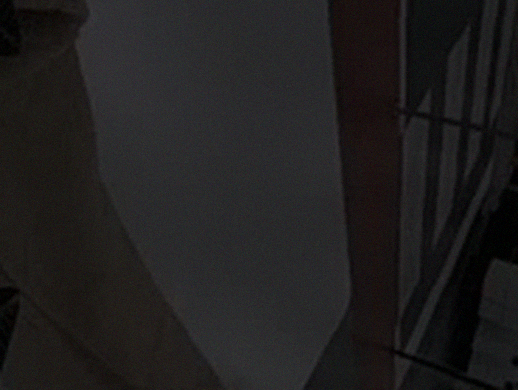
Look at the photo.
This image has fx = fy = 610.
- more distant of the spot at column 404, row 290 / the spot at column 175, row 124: spot at column 404, row 290
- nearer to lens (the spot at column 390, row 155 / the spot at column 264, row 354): spot at column 264, row 354
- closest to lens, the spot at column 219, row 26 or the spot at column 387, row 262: spot at column 219, row 26
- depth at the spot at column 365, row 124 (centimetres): 336
